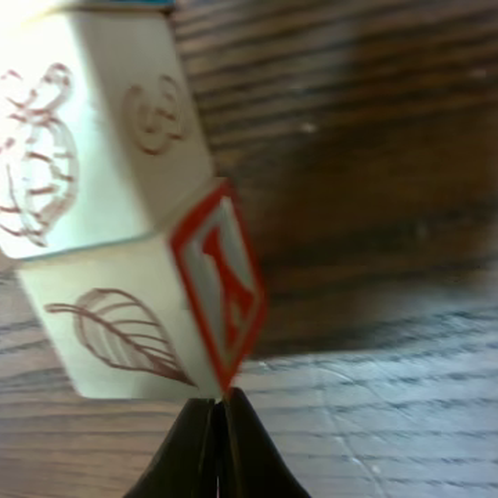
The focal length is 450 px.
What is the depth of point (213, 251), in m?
0.080
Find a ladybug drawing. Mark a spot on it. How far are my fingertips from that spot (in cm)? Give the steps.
Where the fingertips would meet: pixel (215, 412), depth ≈ 9.5 cm
Ladybug drawing: pixel (31, 140), depth ≈ 6.3 cm
Forward = object depth - fingertip depth = 6.3 - 9.5 = -3.2 cm
Right of the fingertips ≈ -2.6 cm
Down from the fingertips ≈ -5.0 cm
Distance = √(forward² + right² + down²) = √((-3.2)² + (-2.6)² + (-5.0)²) = 6.5 cm
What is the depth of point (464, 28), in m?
0.066
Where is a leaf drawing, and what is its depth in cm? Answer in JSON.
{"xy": [119, 329], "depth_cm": 7.5}
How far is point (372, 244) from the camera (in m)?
0.085
